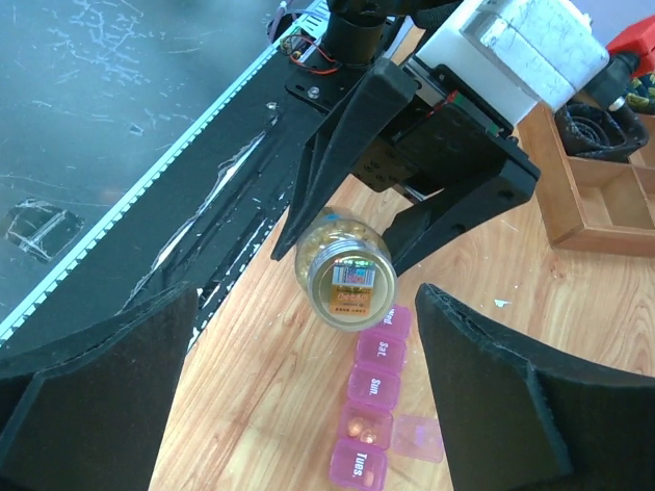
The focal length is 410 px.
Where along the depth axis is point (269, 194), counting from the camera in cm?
approx. 39.5cm
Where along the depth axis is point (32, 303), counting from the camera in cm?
approx. 30.8cm
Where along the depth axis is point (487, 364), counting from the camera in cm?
approx. 8.8cm
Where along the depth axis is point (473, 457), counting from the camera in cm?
approx. 9.6cm
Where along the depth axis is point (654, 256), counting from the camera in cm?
approx. 45.6cm
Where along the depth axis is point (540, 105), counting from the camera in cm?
approx. 47.1cm
